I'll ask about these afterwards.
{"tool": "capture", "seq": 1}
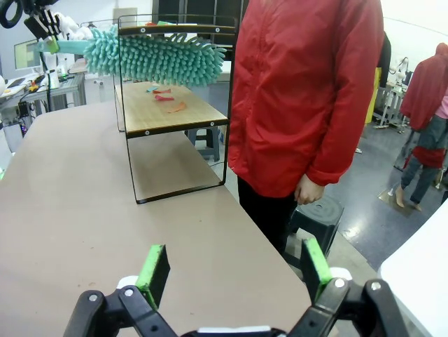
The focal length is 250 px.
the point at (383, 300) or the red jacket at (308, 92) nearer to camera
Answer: point at (383, 300)
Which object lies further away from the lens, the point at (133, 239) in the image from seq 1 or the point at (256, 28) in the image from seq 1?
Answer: point at (256, 28) in the image from seq 1
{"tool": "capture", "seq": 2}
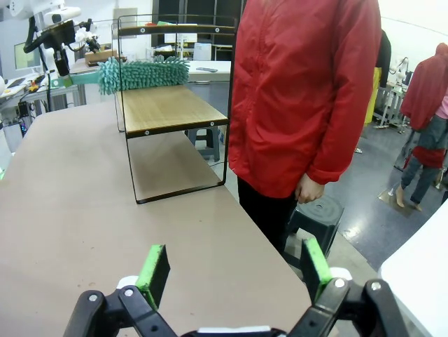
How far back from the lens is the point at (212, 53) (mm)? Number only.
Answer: 5765
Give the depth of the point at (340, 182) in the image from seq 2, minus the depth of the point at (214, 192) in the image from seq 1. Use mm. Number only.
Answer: 1488
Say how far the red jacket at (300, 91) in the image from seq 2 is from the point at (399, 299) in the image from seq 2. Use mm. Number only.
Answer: 472
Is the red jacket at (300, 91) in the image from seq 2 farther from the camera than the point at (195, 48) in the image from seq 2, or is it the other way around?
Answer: point at (195, 48) in the image from seq 2
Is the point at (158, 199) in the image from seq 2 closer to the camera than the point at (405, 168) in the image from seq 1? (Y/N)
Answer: Y
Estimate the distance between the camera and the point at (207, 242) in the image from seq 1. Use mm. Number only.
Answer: 436
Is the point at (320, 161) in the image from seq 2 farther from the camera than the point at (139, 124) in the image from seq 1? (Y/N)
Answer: Y
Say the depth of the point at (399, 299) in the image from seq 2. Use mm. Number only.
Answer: 326
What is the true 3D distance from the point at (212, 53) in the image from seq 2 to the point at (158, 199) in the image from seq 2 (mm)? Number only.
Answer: 6094
